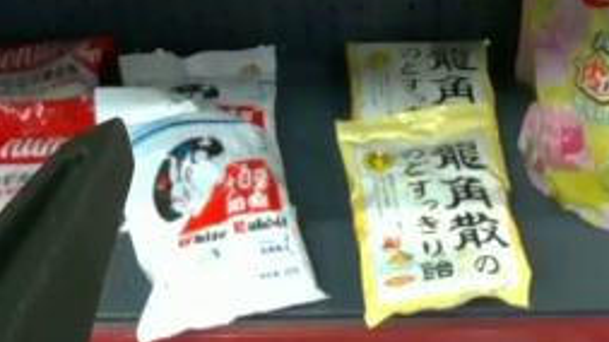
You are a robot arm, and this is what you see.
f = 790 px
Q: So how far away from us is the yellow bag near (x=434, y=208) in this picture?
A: 24.3 in
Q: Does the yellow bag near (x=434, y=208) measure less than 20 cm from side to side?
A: yes
